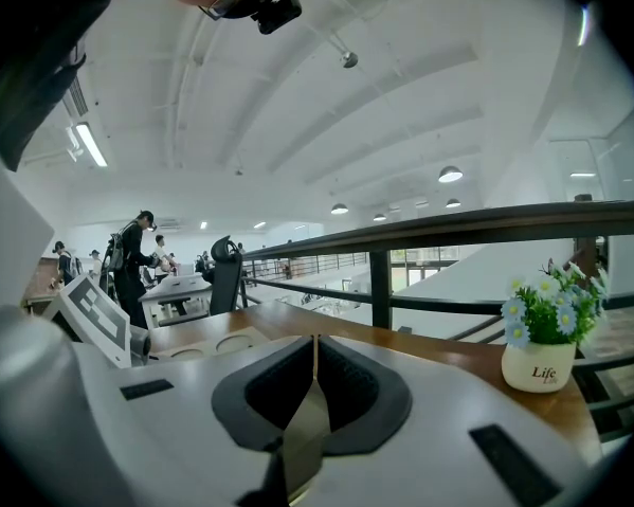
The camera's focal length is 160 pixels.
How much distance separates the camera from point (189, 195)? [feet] 11.3 feet
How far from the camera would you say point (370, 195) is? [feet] 20.5 feet
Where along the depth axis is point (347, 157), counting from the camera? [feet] 13.9 feet
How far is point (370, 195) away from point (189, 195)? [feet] 20.7 feet
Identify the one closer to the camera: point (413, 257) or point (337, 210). point (337, 210)
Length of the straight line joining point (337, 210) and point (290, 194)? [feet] 5.7 feet
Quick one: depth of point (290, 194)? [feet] 17.2 feet
